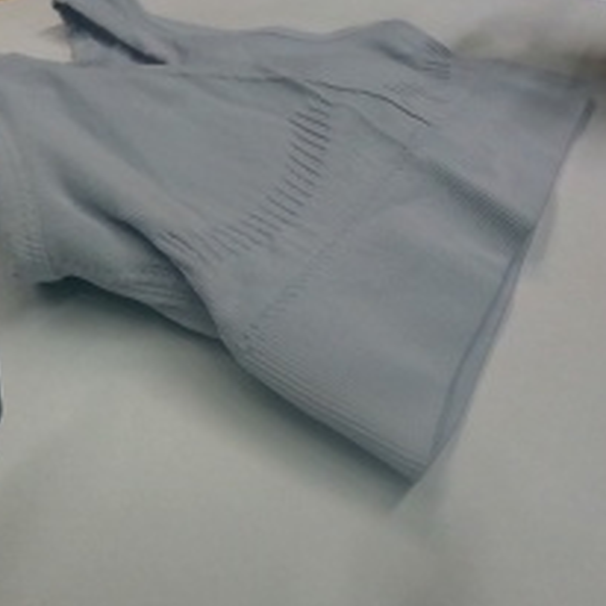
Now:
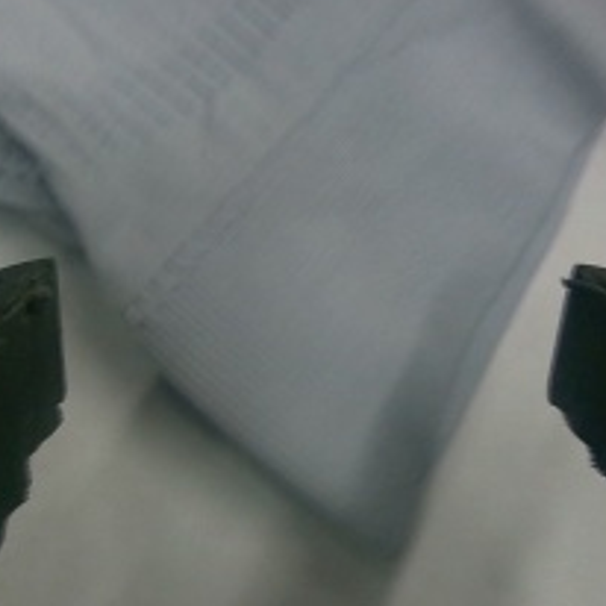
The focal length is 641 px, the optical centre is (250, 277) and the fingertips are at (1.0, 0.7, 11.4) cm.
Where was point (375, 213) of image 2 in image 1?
[381, 293]
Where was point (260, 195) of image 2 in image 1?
[310, 281]
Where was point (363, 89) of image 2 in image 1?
[362, 230]
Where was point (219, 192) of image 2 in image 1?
[285, 279]
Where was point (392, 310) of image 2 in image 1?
[402, 346]
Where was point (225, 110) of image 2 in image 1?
[281, 242]
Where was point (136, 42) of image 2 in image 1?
[224, 213]
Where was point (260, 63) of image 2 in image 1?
[298, 219]
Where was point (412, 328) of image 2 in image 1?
[418, 356]
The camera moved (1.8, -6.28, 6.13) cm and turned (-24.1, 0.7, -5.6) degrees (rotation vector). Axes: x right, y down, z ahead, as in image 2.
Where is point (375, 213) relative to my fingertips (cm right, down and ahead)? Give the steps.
Same point in image 1: (381, 293)
Lens distortion: small
Without the rotation = (381, 293) rotated by (24.1, -0.7, 5.6) degrees = (394, 24)
Disparity in y = 24 − 213 = -189 px
Pixels from centre = 24 − 277 = -253 px
Depth = (focal length × move down − pixels from centre × move ahead) ÷ disparity = (641 × (-6.28) − (-253) × 6.13) ÷ (-189) = (-4025.48 − (-1550.89)) ÷ (-189) = -2474.59 ÷ (-189) = 13.1 cm
Right of the camera = (x − centre x) × depth ÷ focal length = (375 − 250) × 13.1 ÷ 641 = 2.6 cm
Down from the camera = (y − centre y) × depth ÷ focal length = (213 − 277) × 13.1 ÷ 641 = -1.3 cm
From the fingertips = (right, down, depth) − fingertips = (2.6, -1.3, 13.1) − (1.0, 0.7, 11.4) = (1.6, -2.0, 1.7) cm
Between the fingers? no
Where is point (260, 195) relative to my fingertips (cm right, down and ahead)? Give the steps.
Same point in image 1: (310, 281)
Lens distortion: small
Without the rotation = (310, 281) rotated by (24.1, -0.7, 5.6) degrees = (320, 2)
Disparity in y = 2 − 195 = -193 px
Pixels from centre = 2 − 277 = -275 px
Depth = (focal length × move down − pixels from centre × move ahead) ÷ disparity = (641 × (-6.28) − (-275) × 6.13) ÷ (-193) = (-4025.48 − (-1685.75)) ÷ (-193) = -2339.73 ÷ (-193) = 12.1 cm
Right of the camera = (x − centre x) × depth ÷ focal length = (260 − 250) × 12.1 ÷ 641 = 0.2 cm
Down from the camera = (y − centre y) × depth ÷ focal length = (195 − 277) × 12.1 ÷ 641 = -1.5 cm
From the fingertips = (right, down, depth) − fingertips = (0.2, -1.5, 12.1) − (1.0, 0.7, 11.4) = (-0.8, -2.2, 0.7) cm
Between the fingers? no
